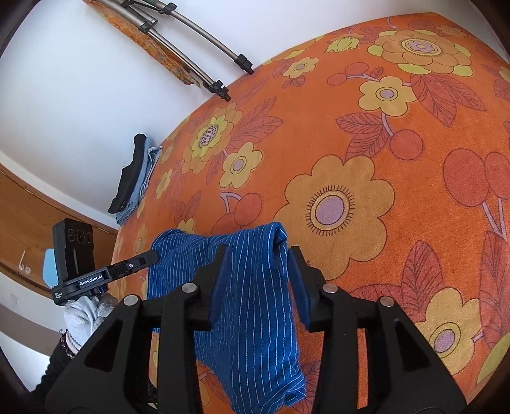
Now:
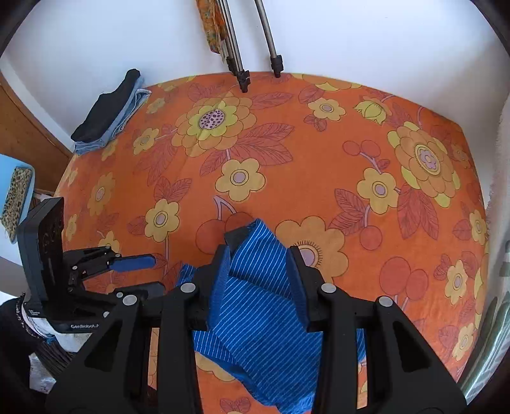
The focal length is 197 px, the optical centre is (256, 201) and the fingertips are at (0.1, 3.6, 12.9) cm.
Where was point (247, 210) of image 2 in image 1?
[252, 190]
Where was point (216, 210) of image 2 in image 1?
[224, 205]
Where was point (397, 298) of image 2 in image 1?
[487, 207]
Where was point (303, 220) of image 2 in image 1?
[313, 168]
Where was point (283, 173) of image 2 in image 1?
[277, 137]
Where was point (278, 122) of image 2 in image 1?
[261, 102]
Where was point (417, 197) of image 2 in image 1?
[433, 80]
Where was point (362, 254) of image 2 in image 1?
[406, 169]
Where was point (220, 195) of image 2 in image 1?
[225, 190]
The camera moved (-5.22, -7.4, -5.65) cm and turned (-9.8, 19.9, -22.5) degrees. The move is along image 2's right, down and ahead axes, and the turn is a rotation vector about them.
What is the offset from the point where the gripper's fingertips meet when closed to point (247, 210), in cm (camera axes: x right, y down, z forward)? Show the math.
Match in image 1: (252, 190)
Lens distortion: small
Corrected for the turn = (252, 190) rotated by (9.8, -19.9, 22.5) degrees = (193, 139)
Disparity in y = 139 − 210 = -71 px
Pixels from centre = 139 − 201 = -62 px
Depth = (focal length × move down − pixels from centre × move ahead) ÷ disparity = (197 × (-7.4) − (-62) × (-5.65)) ÷ (-71) = (-1457.8 − 350.3) ÷ (-71) = -1808.1 ÷ (-71) = 25.5 cm
Right of the camera = (x − centre x) × depth ÷ focal length = (247 − 256) × 25.5 ÷ 197 = -1.2 cm
Down from the camera = (y − centre y) × depth ÷ focal length = (210 − 201) × 25.5 ÷ 197 = 1.2 cm
Offset = (right, down, depth) − fingertips = (-1.2, 1.2, 25.5) − (0.1, 3.6, 12.9) = (-1.3, -2.4, 12.6) cm
Between the fingers? no
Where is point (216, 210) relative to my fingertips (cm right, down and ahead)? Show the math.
Match in image 1: (224, 205)
Lens distortion: small
Corrected for the turn = (224, 205) rotated by (9.8, -19.9, 22.5) degrees = (155, 141)
Disparity in y = 141 − 210 = -69 px
Pixels from centre = 141 − 201 = -60 px
Depth = (focal length × move down − pixels from centre × move ahead) ÷ disparity = (197 × (-7.4) − (-60) × (-5.65)) ÷ (-69) = (-1457.8 − 339) ÷ (-69) = -1796.8 ÷ (-69) = 26.0 cm
Right of the camera = (x − centre x) × depth ÷ focal length = (216 − 256) × 26.0 ÷ 197 = -5.3 cm
Down from the camera = (y − centre y) × depth ÷ focal length = (210 − 201) × 26.0 ÷ 197 = 1.2 cm
Offset = (right, down, depth) − fingertips = (-5.3, 1.2, 26.0) − (0.1, 3.6, 12.9) = (-5.4, -2.4, 13.1) cm
Between the fingers? no
